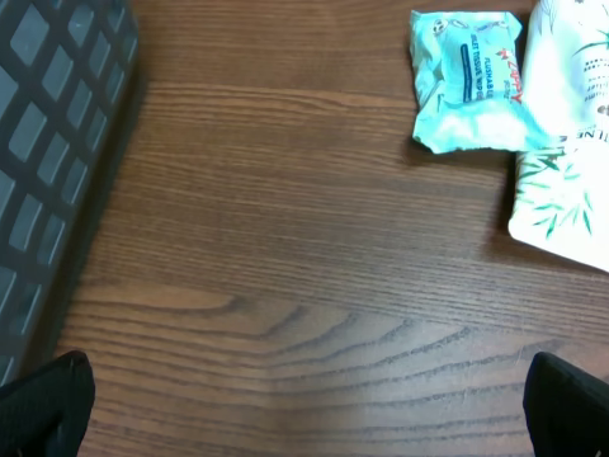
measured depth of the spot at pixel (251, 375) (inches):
9.1
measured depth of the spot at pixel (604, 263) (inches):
9.0
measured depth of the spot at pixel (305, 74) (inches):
12.4
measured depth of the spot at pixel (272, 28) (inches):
13.4
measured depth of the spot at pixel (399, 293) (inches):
9.5
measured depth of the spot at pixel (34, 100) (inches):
7.4
